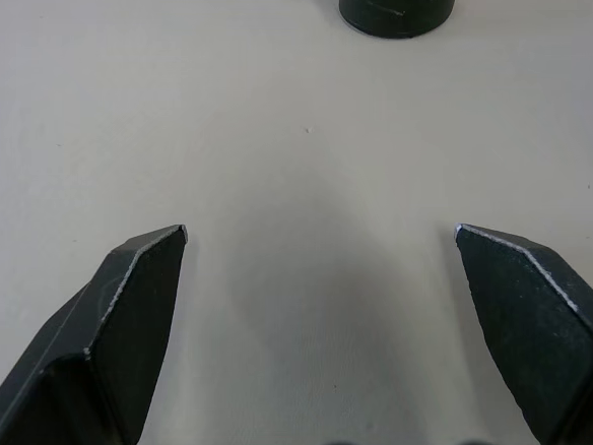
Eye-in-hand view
Input: Give an estimate of the distance between the surface at x=497, y=320 and the surface at x=561, y=277.
Output: 1.7 cm
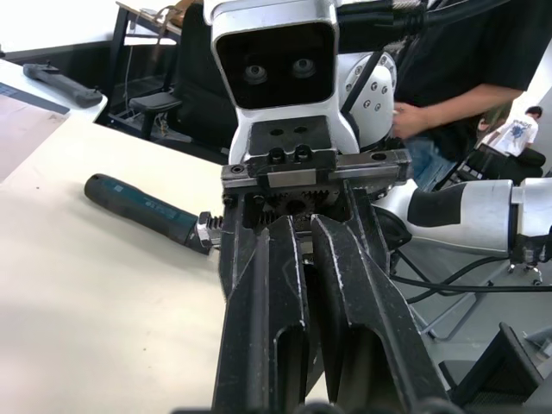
Input: Give an estimate of the distance between the surface at x=541, y=256 and the surface at x=62, y=254.
Output: 42.1 cm
